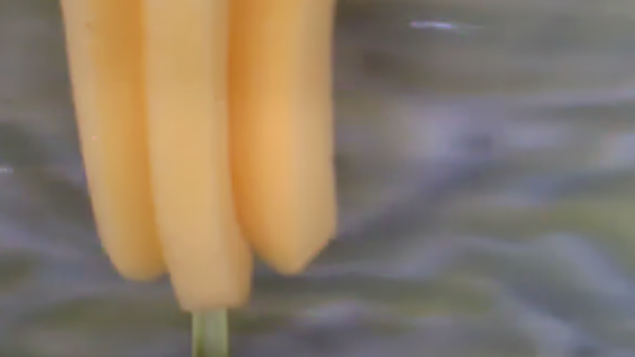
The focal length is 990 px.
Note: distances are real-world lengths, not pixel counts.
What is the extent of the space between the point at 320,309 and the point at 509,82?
0.268 ft

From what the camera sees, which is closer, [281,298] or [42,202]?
[42,202]

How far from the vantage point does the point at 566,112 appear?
216mm

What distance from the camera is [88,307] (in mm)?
255

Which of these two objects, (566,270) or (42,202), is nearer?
(42,202)

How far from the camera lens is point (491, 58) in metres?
0.206

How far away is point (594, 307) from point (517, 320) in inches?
0.74

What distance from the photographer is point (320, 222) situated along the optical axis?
0.525 ft

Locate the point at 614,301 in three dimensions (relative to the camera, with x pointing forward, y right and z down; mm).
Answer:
(257, 74, 30)

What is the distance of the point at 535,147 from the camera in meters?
0.222

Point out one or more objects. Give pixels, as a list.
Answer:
- brush [195,97]

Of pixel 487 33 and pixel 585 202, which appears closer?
pixel 487 33

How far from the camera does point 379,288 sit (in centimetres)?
25.2

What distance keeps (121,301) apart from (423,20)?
110mm

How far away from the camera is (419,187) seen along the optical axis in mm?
229

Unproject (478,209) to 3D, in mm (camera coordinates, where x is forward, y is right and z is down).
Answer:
(234, 37, 7)

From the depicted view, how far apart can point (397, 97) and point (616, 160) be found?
0.052 metres

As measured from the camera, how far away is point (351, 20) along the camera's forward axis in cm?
19.8
